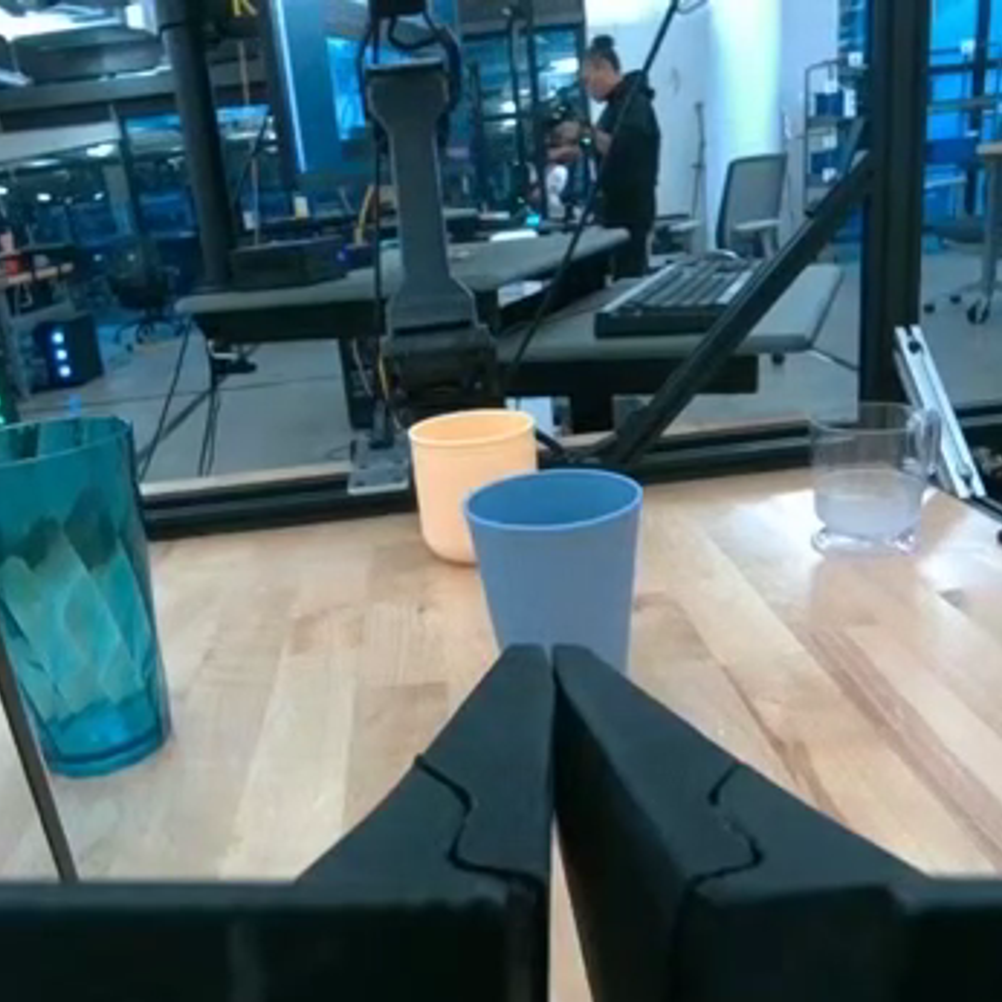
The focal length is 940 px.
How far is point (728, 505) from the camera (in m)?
0.699
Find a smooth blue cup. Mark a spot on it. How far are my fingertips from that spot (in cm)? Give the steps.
Where the fingertips would meet: at (551, 693), depth ≈ 11.0 cm
Smooth blue cup: at (583, 574), depth ≈ 40.4 cm
Forward = object depth − fingertip depth = 40.4 − 11.0 = 29.4 cm
Right of the fingertips ≈ 4.1 cm
Down from the fingertips ≈ 0.1 cm
Total distance = √(forward² + right² + down²) = √(29.4² + 4.1² + 0.1²) = 29.7 cm
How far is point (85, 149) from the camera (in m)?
5.144
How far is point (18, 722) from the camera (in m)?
0.324
